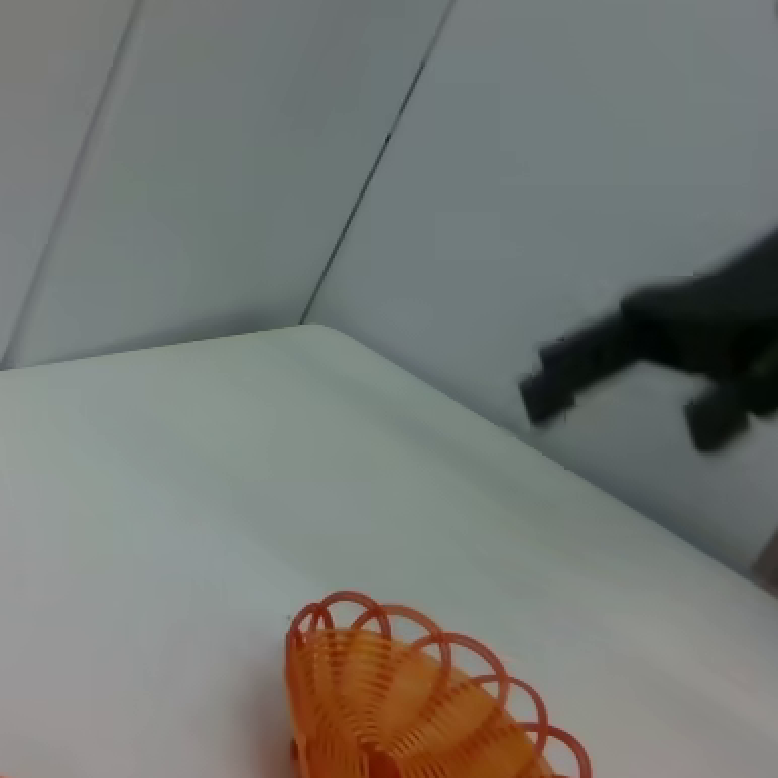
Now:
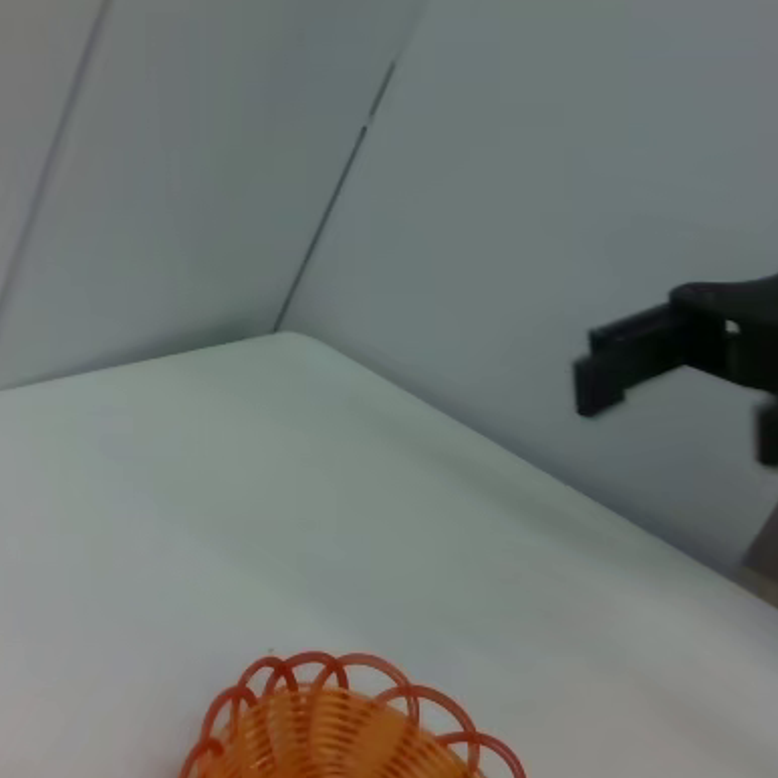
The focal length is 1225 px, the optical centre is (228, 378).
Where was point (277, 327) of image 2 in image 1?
[304, 318]
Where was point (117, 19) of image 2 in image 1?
[156, 7]
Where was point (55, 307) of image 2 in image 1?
[88, 286]
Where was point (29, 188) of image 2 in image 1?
[66, 169]
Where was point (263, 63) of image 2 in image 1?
[296, 56]
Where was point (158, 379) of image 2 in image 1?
[185, 362]
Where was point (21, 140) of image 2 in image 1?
[60, 121]
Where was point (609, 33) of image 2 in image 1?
[638, 36]
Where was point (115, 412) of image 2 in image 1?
[143, 390]
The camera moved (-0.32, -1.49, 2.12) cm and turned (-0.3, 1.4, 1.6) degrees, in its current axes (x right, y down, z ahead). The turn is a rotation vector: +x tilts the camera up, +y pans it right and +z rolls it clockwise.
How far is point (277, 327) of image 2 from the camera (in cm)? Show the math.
In image 1: (304, 318)
Lens distortion: small
Corrected for the turn = (304, 318) rotated by (0.3, -1.4, -1.6) degrees = (272, 310)
Parallax in y = 310 - 327 = -17 px
Pixels from centre = 310 - 378 = -68 px
Depth = (focal length × move down - pixels from centre × move ahead) / parallax = (1225 × (-1.49) - (-68) × 2.12) / (-17) = (-1825.25 - (-144.16)) / (-17) = -1681.09 / (-17) = 98.9 cm
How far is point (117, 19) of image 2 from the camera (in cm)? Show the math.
In image 1: (156, 7)
Lens distortion: small
Corrected for the turn = (156, 7) rotated by (0.3, -1.4, -1.6) degrees = (115, 2)
Parallax in y = 2 - 19 = -17 px
Pixels from centre = 2 - 378 = -376 px
Depth = (focal length × move down - pixels from centre × move ahead) / parallax = (1225 × (-1.49) - (-376) × 2.12) / (-17) = (-1825.25 - (-797.12)) / (-17) = -1028.13 / (-17) = 60.5 cm
